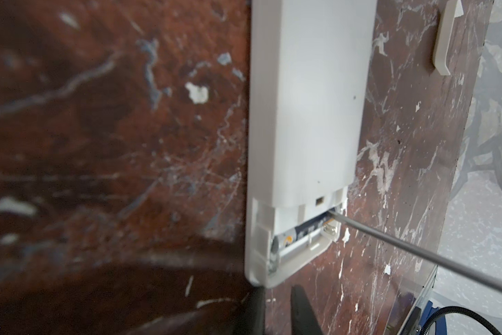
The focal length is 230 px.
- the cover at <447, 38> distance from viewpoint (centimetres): 20.7
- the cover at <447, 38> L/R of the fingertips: right
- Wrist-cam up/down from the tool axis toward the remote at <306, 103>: up
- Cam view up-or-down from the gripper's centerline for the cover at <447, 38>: up
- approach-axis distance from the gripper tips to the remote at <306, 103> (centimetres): 1.2
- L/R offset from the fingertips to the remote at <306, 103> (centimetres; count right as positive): +1.0
